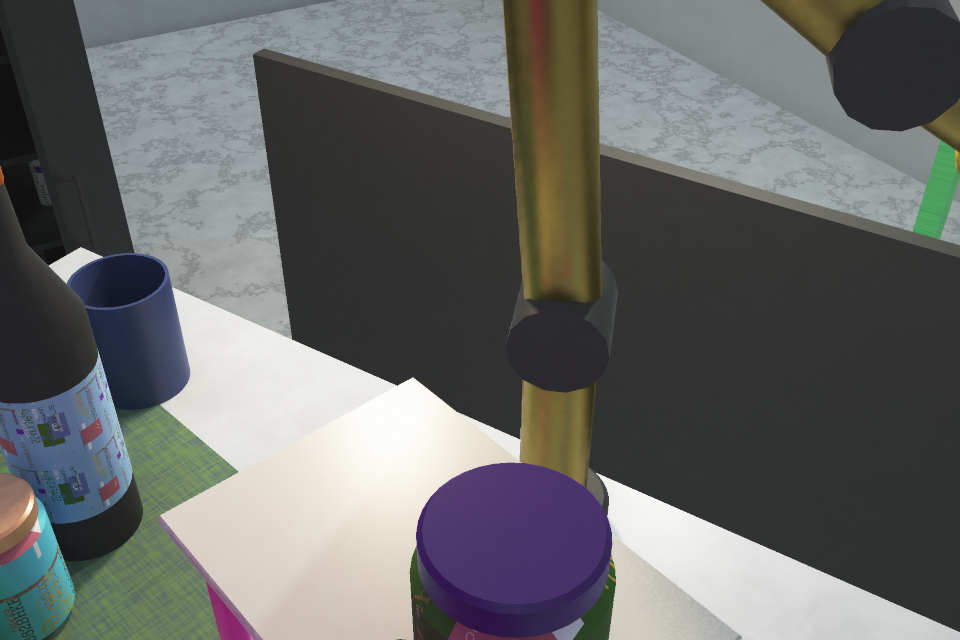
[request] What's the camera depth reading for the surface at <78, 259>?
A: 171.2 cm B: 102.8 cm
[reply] B
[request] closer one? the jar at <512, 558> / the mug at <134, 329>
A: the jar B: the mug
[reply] A
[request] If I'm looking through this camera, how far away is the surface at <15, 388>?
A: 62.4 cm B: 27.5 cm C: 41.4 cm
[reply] A
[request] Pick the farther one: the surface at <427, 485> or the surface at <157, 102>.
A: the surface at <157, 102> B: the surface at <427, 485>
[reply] A
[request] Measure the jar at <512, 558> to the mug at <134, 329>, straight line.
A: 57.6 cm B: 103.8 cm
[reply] A
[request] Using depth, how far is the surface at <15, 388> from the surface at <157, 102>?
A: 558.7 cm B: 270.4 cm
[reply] B
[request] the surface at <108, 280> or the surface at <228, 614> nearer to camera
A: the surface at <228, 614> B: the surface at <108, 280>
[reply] A
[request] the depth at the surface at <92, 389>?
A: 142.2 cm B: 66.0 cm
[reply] B
